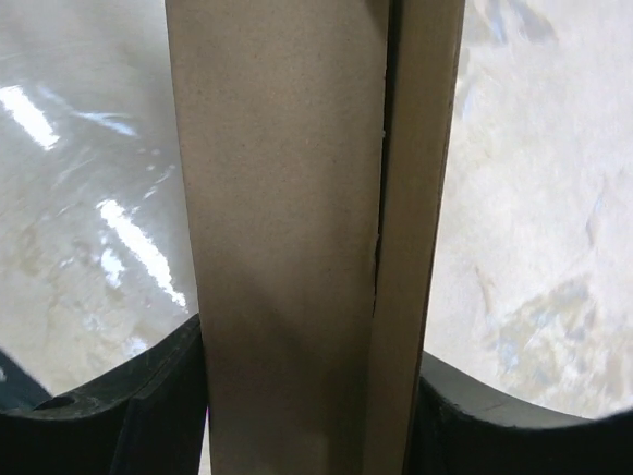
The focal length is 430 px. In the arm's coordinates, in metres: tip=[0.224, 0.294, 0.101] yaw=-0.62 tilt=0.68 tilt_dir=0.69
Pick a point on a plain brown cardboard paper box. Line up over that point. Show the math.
Plain brown cardboard paper box: pixel (278, 81)
Spot straight below the gripper: (289, 319)
Offset right in the image: about -0.010 m
Offset up in the image: about 0.070 m
Image right, in the arm's axes = (cos(yaw), sin(yaw)) = (cos(-0.62), sin(-0.62)) = (0.814, -0.581)
Image up, in the arm's axes = (-sin(yaw), cos(yaw)) = (0.581, 0.814)
Move = offset right * image right + offset up * image up = -0.010 * (0.814, -0.581) + 0.070 * (0.581, 0.814) = (0.033, 0.063) m
Goal = tip + move = (0.224, 0.294) + (0.033, 0.063) = (0.257, 0.357) m
Length of the move = sqrt(0.033^2 + 0.063^2) = 0.071 m
Lined up to begin with (within 0.02 m)? 0.071 >= 0.02, so no
